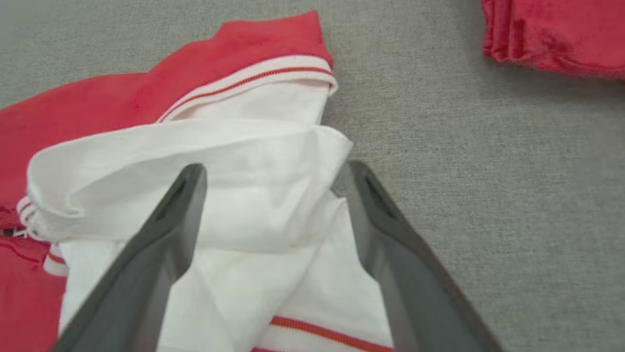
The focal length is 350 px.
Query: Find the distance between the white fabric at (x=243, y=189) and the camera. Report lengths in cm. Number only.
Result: 13.3
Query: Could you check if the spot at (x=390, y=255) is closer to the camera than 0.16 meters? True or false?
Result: True.
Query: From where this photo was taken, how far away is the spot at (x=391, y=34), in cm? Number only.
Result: 20.4
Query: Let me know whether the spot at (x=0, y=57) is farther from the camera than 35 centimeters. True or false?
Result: False.
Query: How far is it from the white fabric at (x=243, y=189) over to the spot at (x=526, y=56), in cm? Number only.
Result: 12.8
